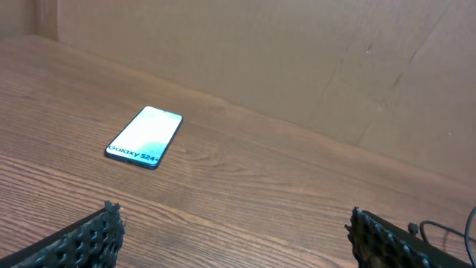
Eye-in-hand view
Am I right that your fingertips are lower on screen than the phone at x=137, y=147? yes
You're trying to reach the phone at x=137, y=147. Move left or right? left
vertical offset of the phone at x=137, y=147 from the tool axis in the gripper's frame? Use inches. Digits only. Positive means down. 3.9
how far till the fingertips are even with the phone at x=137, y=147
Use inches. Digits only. 9.3
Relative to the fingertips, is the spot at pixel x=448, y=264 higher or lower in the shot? lower
